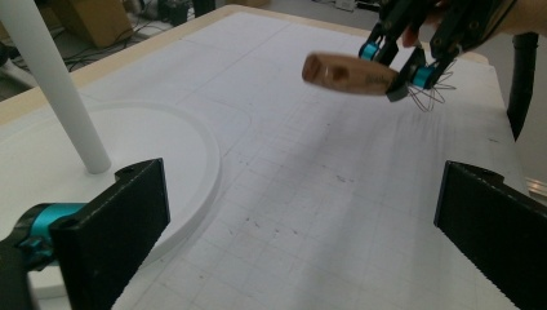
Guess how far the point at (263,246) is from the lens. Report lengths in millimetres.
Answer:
208
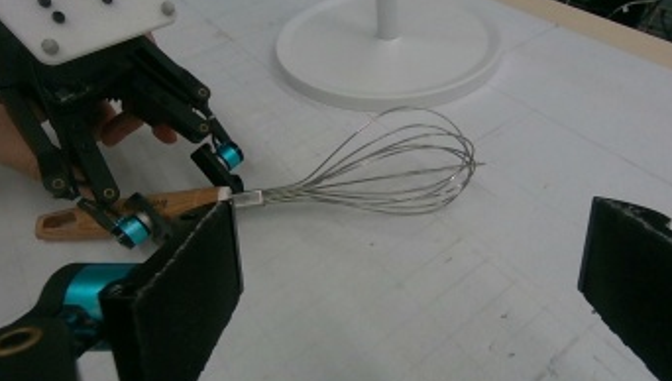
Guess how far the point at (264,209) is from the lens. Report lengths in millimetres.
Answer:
274
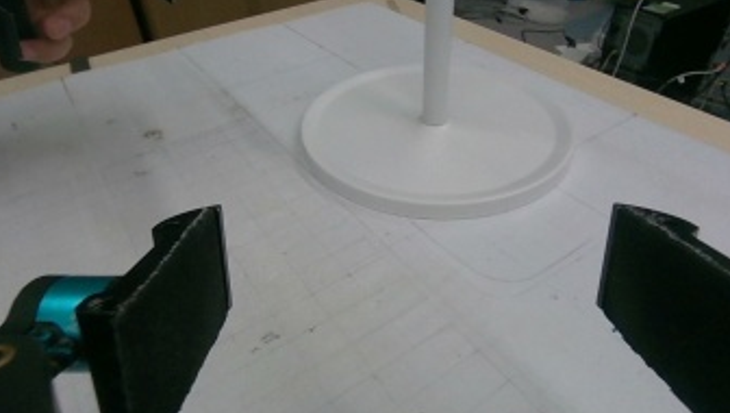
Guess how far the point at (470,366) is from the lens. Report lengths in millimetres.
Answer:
217
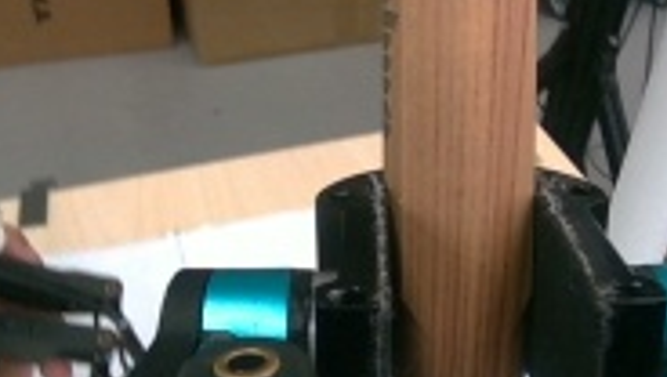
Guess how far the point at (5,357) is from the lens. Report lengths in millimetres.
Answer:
310
